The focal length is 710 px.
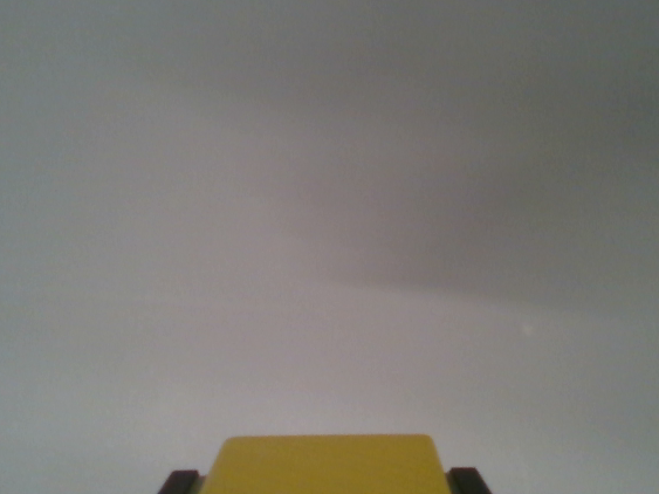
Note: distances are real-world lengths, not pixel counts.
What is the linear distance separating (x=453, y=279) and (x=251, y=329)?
7.7cm

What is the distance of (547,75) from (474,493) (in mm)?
165

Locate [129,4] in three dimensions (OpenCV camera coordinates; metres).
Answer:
(-0.071, -0.086, 0.254)

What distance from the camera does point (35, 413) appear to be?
0.896 ft

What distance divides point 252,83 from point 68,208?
82 millimetres

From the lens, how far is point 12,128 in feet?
0.857

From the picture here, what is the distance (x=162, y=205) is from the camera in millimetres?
262

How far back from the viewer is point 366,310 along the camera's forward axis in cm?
26.2

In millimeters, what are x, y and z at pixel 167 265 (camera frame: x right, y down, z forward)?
(-60, 7, 264)

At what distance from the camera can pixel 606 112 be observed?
0.819ft

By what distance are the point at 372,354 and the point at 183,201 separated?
0.293 feet

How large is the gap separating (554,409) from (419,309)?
2.39 inches

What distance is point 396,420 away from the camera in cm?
26.6

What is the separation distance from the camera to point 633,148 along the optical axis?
9.86 inches

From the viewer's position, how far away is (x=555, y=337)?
25.9 cm

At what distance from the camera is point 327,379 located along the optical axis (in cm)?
26.6

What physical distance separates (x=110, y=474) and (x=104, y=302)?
0.067 metres

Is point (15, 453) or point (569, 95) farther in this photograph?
point (15, 453)

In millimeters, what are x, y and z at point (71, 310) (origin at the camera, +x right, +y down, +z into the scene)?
(-96, 24, 268)

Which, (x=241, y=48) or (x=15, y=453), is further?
(x=15, y=453)
